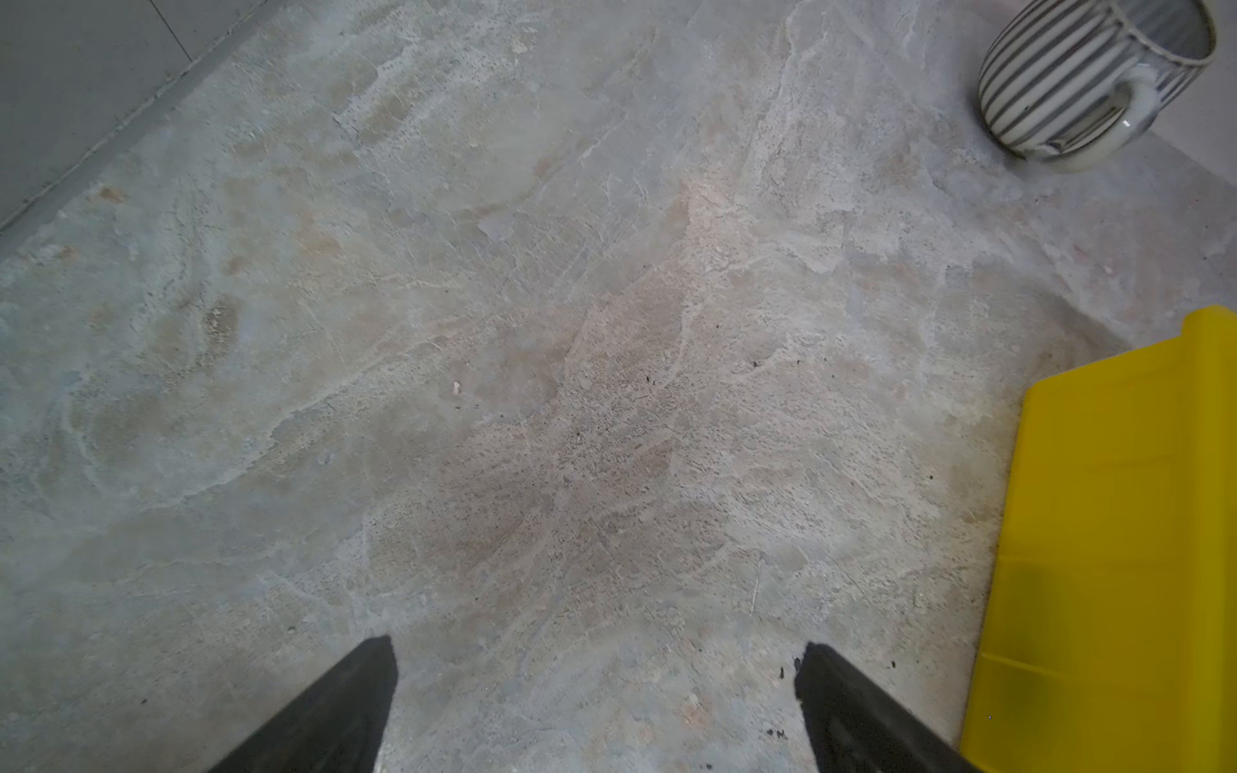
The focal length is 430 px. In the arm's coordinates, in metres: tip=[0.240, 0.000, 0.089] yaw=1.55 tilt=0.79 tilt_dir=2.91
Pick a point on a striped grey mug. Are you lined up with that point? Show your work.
Striped grey mug: at (1084, 71)
Spot straight below the gripper: (555, 605)
Offset right in the image ≈ 0.288 m
Offset up in the image ≈ 0.263 m
Image right, in the arm's axes = (cos(yaw), sin(yaw)) = (cos(1.55), sin(1.55)) = (0.021, 1.000)
Image up, in the arm's axes = (-sin(yaw), cos(yaw)) = (-1.000, 0.021)
Move = offset right × image right + offset up × image up = 0.288 × (0.021, 1.000) + 0.263 × (-1.000, 0.021) = (-0.257, 0.294) m
Target = tip + move = (0.240, 0.000) + (-0.257, 0.294) = (-0.017, 0.294) m
Length of the move = √((-0.257)² + 0.294²) = 0.390 m
Lined up (within 0.02 m)? 0.390 ≥ 0.02, so no
